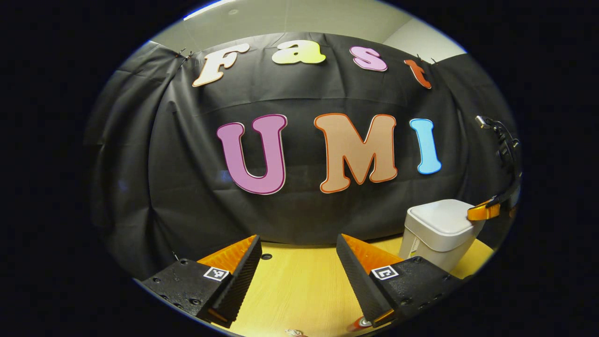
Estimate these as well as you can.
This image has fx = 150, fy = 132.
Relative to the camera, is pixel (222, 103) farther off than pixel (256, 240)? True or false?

true

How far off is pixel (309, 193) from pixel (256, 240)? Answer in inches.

15.6 inches

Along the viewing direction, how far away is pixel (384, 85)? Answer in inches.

19.1 inches

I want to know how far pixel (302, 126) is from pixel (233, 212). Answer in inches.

18.2 inches

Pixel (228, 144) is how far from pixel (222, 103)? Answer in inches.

8.7 inches

